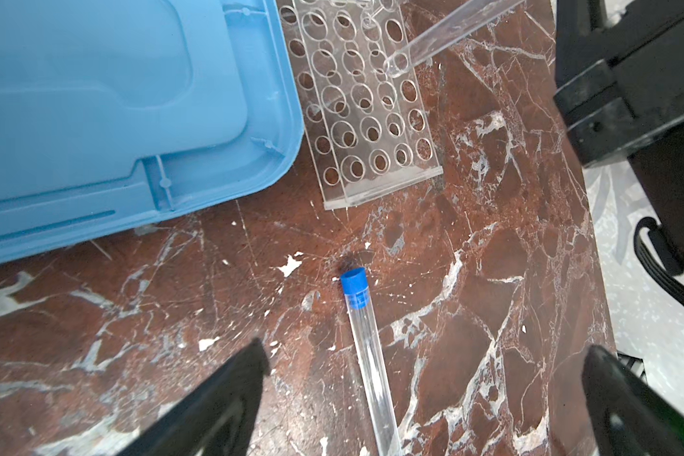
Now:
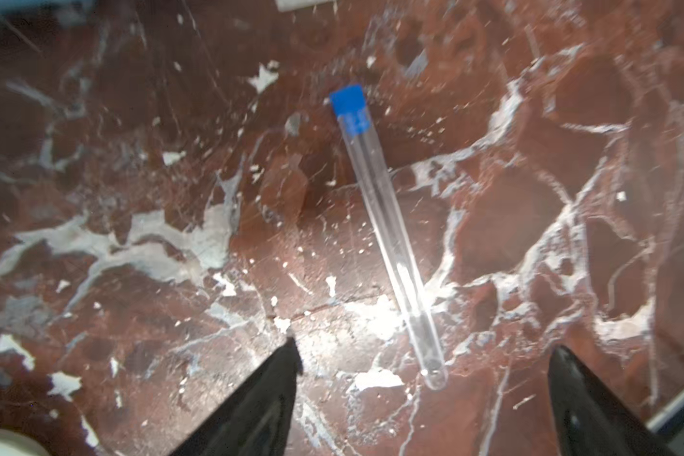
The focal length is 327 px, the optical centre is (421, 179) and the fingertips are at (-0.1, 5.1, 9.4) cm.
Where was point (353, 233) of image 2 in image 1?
[344, 392]
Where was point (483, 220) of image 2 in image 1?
[437, 363]
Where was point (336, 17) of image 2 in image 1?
[347, 214]
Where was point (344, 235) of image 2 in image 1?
[337, 395]
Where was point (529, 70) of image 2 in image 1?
[467, 242]
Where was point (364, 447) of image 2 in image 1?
out of view
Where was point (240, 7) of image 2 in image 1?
[280, 211]
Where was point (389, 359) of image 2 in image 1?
out of view
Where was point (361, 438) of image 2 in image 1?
out of view
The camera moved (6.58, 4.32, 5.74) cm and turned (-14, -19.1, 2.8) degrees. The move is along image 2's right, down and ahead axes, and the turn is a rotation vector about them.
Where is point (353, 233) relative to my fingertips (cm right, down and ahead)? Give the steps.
In image 1: (344, 392)
Lens distortion: small
Corrected for the turn = (344, 392) rotated by (14, 19.1, -2.8) degrees = (465, 290)
Parallax in x = 465 - 353 = 112 px
Pixels from centre = 465 - 421 = 44 px
Depth = (focal length * move right - pixels from centre * move ahead) / parallax = (327 * 6.58 - 44 * 5.74) / 112 = (2151.66 - 252.56) / 112 = 1899.1 / 112 = 17.0 cm
Right of the camera = (x - centre x) * depth / focal length = (353 - 421) * 17.0 / 327 = -3.5 cm
Down from the camera = (y - centre y) * depth / focal length = (233 - 179) * 17.0 / 327 = 2.8 cm
From the fingertips = (right, down, depth) - fingertips = (-3.5, 2.8, 17.0) - (-0.1, 5.1, 9.4) = (-3.4, -2.3, 7.6) cm
Between the fingers? no
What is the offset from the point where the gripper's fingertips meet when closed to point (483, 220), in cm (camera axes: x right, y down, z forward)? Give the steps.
In image 1: (437, 363)
Lens distortion: small
Corrected for the turn = (437, 363) rotated by (14, 19.1, -2.8) degrees = (552, 274)
Parallax in x = 552 - 483 = 69 px
Pixels from centre = 552 - 421 = 131 px
Depth = (focal length * move right - pixels from centre * move ahead) / parallax = (327 * 6.58 - 131 * 5.74) / 69 = (2151.66 - 751.94) / 69 = 1399.72 / 69 = 20.3 cm
Right of the camera ~ 3.8 cm
Down from the camera ~ 2.4 cm
From the fingertips = (right, down, depth) - fingertips = (3.8, 2.4, 20.3) - (-0.1, 5.1, 9.4) = (3.9, -2.7, 10.9) cm
Between the fingers? no
